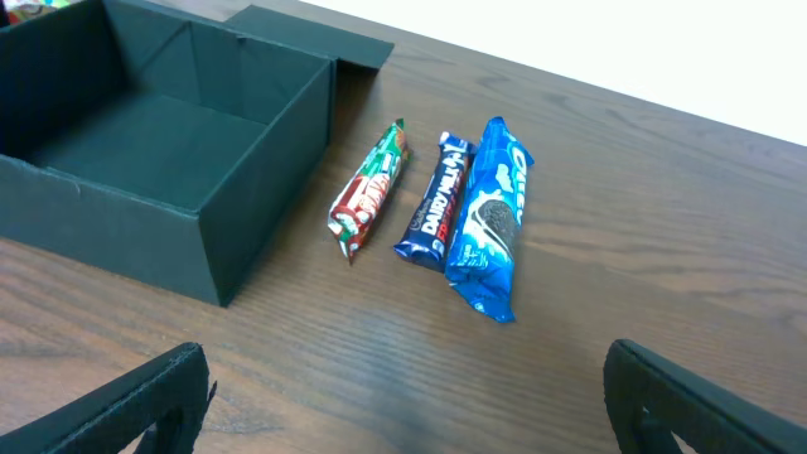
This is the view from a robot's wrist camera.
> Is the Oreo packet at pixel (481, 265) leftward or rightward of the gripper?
right
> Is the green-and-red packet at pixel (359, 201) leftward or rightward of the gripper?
left
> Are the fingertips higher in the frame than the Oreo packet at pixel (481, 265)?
no
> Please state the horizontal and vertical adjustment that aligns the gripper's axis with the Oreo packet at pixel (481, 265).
right 48 mm, down 53 mm
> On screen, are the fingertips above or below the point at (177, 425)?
above
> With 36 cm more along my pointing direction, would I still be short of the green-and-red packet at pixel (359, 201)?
no
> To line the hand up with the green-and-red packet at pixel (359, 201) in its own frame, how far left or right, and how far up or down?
left 29 mm, down 32 mm
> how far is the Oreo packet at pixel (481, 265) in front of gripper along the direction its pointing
about 143 mm
